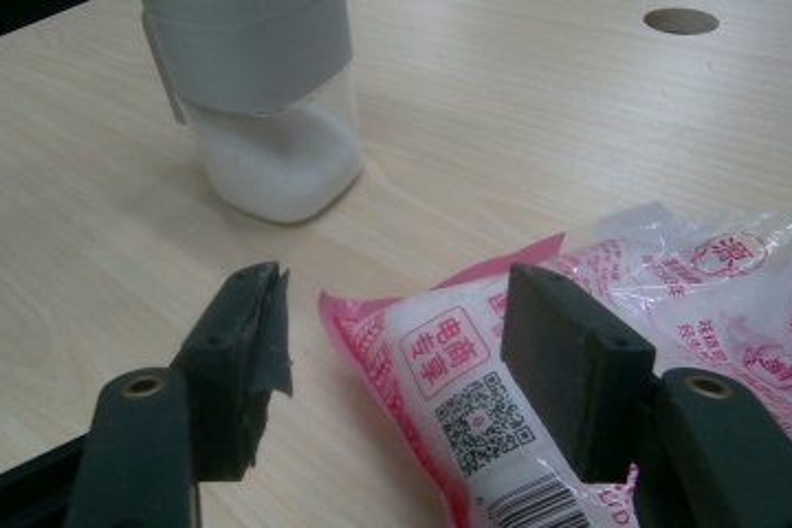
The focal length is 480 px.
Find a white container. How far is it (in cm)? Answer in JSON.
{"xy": [251, 56], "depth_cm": 18.3}
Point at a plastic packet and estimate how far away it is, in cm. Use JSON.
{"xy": [700, 282], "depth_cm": 15.2}
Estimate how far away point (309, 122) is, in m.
0.222
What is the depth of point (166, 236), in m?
0.255
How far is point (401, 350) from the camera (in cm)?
15.6
